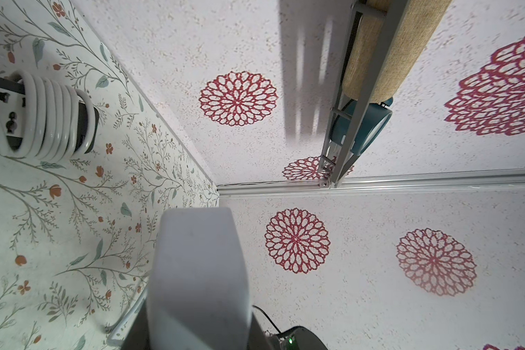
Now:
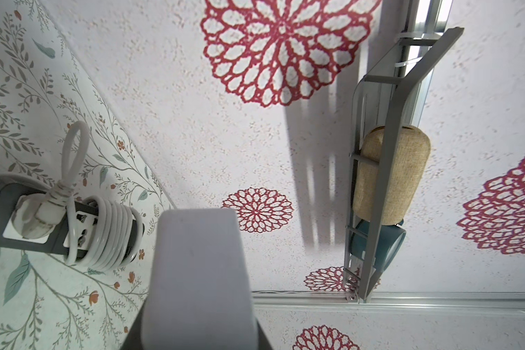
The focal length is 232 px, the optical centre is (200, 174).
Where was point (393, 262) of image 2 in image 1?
[371, 146]
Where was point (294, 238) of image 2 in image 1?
[276, 130]
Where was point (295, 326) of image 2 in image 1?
[270, 210]
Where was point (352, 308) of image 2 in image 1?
[323, 193]
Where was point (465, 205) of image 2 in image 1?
[462, 82]
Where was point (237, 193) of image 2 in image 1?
[216, 80]
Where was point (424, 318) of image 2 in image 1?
[384, 197]
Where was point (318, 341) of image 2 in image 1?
[289, 221]
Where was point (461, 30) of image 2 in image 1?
out of view
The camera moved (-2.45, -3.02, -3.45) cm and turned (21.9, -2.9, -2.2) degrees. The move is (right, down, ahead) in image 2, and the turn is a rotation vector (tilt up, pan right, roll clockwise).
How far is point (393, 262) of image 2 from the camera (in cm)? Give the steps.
Match in image 1: (371, 146)
Lens distortion: small, but non-square pixels can throw off triangulation
Depth ≈ 60.2 cm
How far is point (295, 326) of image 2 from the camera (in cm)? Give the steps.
Match in image 1: (270, 210)
Lens distortion: small, but non-square pixels can throw off triangulation
Depth ≈ 78.0 cm
